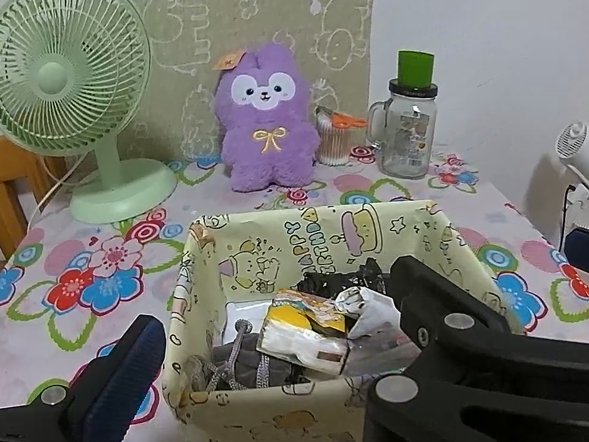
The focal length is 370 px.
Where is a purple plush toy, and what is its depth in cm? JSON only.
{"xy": [268, 123], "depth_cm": 47.9}
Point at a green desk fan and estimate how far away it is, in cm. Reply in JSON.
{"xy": [63, 81], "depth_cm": 30.1}
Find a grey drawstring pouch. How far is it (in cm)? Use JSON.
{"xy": [242, 367], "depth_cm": 20.4}
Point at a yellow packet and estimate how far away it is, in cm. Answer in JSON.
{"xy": [307, 326], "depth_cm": 19.3}
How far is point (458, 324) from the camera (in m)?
0.07
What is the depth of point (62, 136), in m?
0.34
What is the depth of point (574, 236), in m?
0.14
